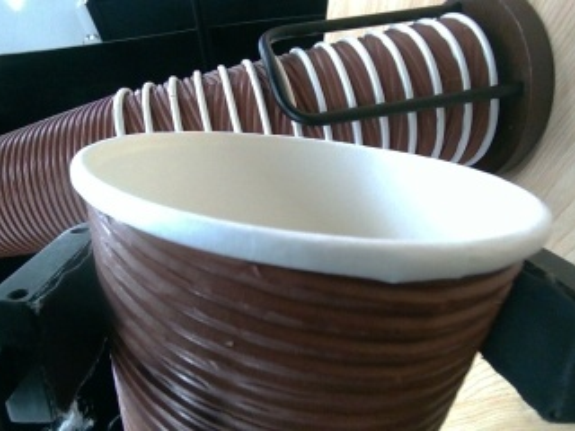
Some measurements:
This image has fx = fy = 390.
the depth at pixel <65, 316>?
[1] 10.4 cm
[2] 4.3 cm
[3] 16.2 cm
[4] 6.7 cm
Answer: [4]
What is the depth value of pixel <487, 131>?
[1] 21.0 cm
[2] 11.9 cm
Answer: [1]
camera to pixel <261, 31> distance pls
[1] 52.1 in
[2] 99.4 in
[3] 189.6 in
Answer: [1]
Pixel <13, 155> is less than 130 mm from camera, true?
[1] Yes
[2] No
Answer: [2]
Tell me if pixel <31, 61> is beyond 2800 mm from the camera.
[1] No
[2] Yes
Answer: [1]
